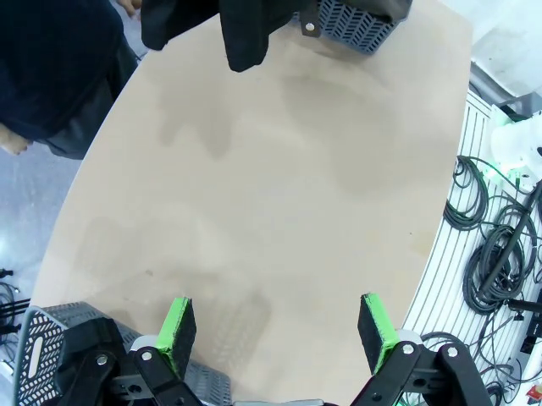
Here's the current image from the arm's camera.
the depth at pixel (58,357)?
386 millimeters
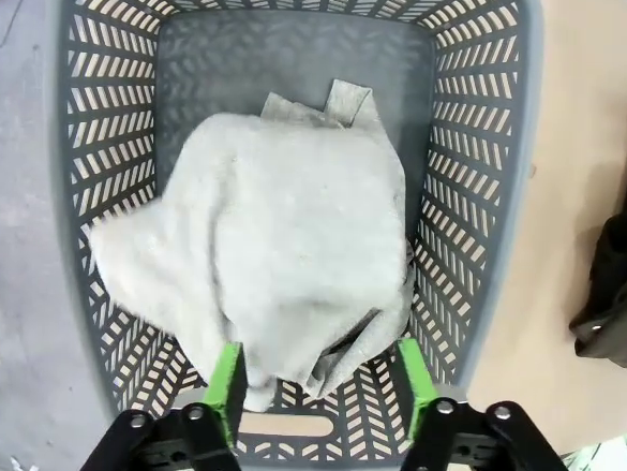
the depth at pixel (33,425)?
1604 millimeters
